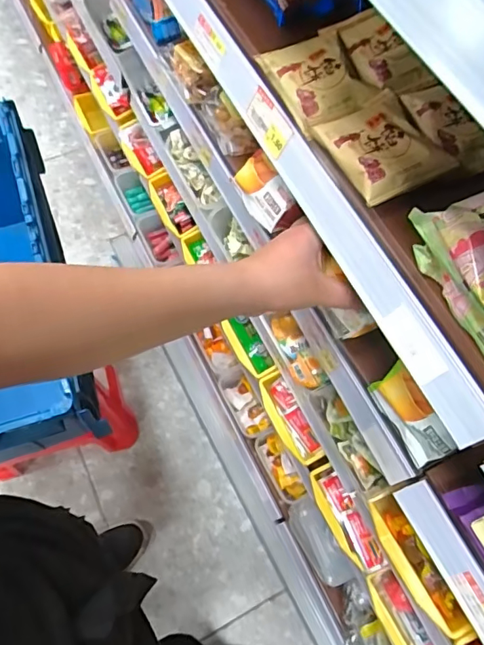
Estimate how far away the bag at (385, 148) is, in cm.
43.5
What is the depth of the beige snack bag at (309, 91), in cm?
47.7
